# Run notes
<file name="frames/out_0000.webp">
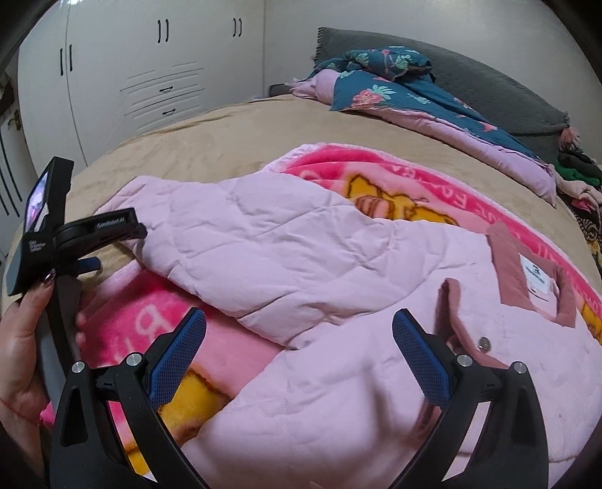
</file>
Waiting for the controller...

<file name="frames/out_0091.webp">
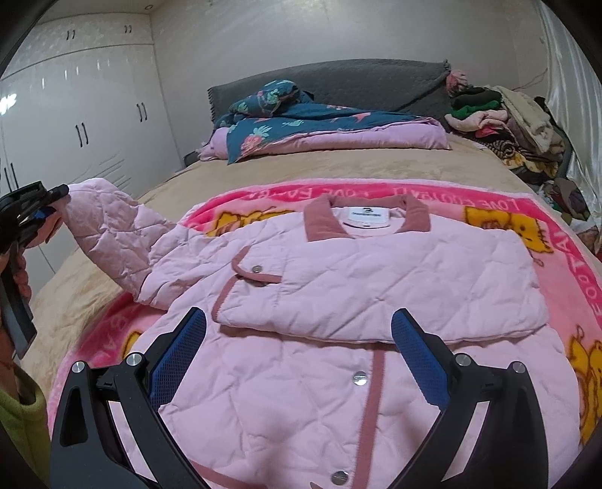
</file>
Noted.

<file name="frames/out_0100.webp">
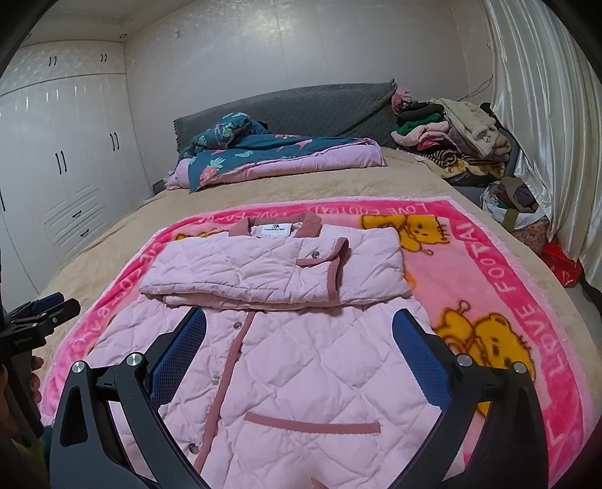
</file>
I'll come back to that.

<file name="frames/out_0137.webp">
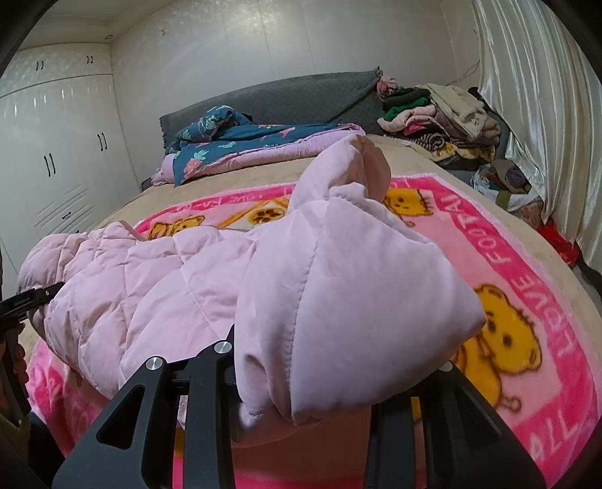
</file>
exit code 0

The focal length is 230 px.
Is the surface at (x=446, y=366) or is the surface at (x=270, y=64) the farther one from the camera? The surface at (x=270, y=64).
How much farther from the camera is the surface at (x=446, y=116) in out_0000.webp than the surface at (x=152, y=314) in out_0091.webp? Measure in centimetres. 44.5 cm.
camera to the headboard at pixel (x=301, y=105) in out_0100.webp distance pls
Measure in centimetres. Roughly 175.0 cm.
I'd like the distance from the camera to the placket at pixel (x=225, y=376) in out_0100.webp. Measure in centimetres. Roughly 24.5 cm.
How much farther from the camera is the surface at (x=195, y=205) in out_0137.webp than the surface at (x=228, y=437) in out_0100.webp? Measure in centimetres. 53.3 cm.
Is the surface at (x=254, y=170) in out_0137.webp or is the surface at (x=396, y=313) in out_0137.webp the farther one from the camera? The surface at (x=254, y=170) in out_0137.webp.
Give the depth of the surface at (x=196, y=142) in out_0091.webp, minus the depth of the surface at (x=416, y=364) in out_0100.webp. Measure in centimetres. 218.8 cm.
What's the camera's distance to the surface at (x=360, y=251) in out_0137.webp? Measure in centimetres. Roughly 6.4 cm.
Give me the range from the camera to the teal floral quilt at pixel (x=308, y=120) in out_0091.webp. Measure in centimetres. Roughly 114.2 cm.
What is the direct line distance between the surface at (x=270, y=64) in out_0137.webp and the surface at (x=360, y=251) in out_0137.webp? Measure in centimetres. Roughly 237.2 cm.
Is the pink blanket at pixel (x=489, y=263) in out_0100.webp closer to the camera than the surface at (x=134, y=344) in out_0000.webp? No.
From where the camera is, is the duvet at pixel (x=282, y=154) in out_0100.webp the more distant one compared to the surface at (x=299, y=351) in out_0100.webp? Yes.
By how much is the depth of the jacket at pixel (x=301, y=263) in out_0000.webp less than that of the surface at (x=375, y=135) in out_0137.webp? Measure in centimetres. 144.8 cm.
